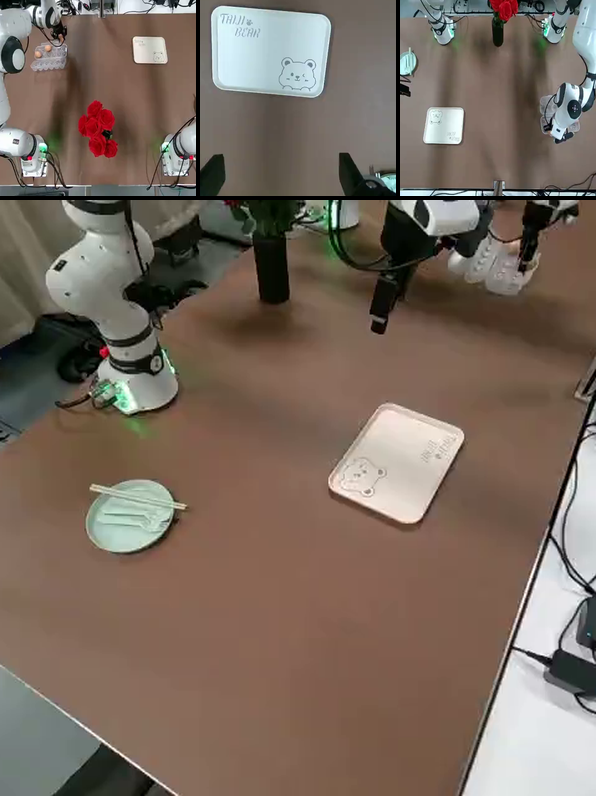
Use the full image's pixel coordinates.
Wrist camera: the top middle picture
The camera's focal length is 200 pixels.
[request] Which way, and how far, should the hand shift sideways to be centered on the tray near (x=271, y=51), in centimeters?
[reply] It's 5.5 centimeters to the left.
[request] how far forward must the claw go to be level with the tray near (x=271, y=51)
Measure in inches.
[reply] About 15.1 inches along the axis.
